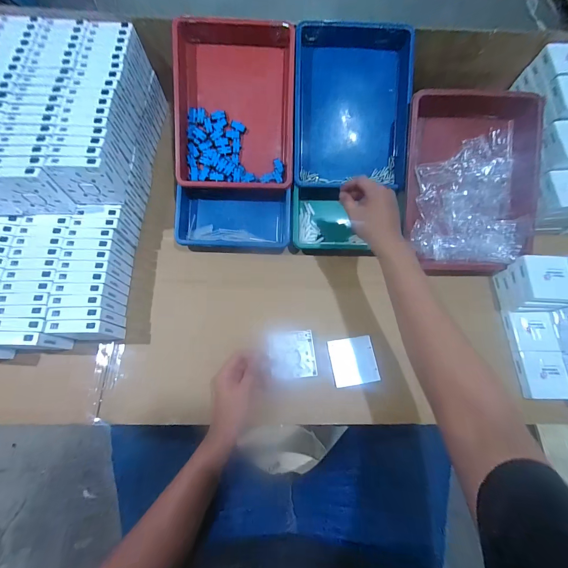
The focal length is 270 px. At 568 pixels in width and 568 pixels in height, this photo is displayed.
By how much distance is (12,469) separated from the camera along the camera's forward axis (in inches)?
41.17

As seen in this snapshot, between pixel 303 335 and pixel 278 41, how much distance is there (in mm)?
603

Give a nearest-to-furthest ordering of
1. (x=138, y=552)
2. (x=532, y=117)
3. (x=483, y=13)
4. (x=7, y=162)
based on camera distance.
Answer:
(x=138, y=552), (x=7, y=162), (x=532, y=117), (x=483, y=13)

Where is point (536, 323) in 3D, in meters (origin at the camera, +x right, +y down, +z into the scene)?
(0.521, 0.081, 0.552)

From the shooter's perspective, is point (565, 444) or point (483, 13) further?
point (483, 13)

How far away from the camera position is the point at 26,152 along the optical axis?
0.436 m

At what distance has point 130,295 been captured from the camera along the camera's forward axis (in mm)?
546

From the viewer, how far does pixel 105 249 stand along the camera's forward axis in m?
0.486

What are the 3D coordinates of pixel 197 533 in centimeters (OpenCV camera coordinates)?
(-11.6, 33.4, 35.7)

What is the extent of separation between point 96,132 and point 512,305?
83.8cm

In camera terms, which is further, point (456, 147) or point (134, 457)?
point (456, 147)

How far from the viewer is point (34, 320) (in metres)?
0.439

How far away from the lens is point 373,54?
0.554m

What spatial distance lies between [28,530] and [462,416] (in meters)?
1.578

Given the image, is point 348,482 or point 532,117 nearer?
point 348,482

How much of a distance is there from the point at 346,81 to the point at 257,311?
535 mm

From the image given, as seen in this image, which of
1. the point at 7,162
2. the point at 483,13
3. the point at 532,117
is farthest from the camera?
the point at 483,13

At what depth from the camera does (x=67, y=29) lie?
51.0 cm

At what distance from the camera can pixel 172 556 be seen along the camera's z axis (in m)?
0.331

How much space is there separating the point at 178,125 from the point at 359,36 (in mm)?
406

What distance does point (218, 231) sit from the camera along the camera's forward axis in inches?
22.98

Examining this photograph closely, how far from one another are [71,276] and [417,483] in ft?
2.215

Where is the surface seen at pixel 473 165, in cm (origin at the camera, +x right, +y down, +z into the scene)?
(39.8, -24.9, 56.2)
